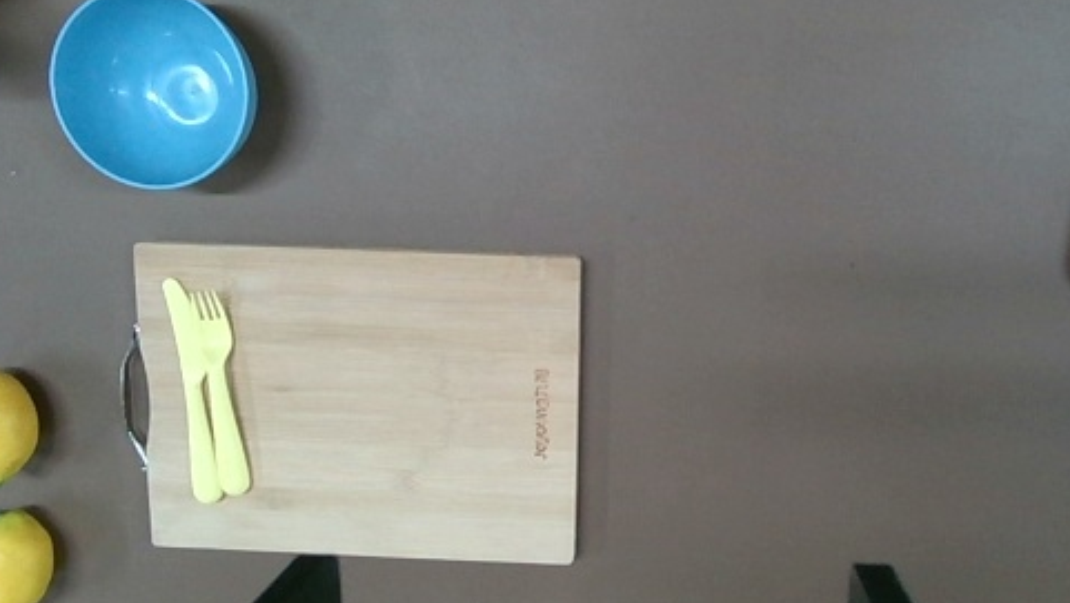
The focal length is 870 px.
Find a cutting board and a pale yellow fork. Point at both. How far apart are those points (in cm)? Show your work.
Cutting board: pixel (403, 381), depth: about 64.5 cm
Pale yellow fork: pixel (214, 330), depth: about 63.6 cm
Gap in the image plane: about 14.4 cm
Depth gap = 64.5 - 63.6 = 0.9 cm
Straight-line distance = sqrt(gap in the image plane^2 + depth gap^2) = sqrt(14.4^2 + 0.9^2) = 14.4 cm
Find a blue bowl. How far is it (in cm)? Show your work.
Pixel: (150, 74)
Opposite edges: (81, 155), (218, 18)
Size in pixels = sqrt((218 - 81)^2 + (155 - 18)^2) = 194 px
Physical size: about 13.3 cm
Distance from the camera = focal length * physical size / size in pixels = 870 * 13.3 / 194 = 59.6 cm
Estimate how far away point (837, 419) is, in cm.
66.1
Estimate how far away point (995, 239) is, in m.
0.640
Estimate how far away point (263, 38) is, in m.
0.620
